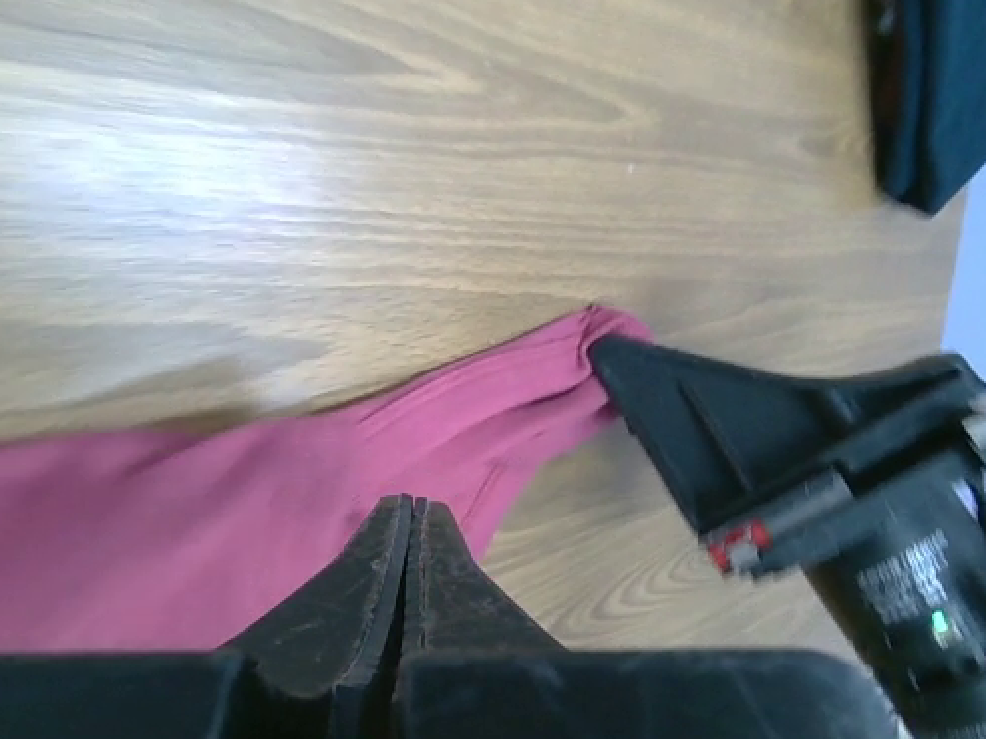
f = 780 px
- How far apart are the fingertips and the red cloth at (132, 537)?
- 8.2 cm
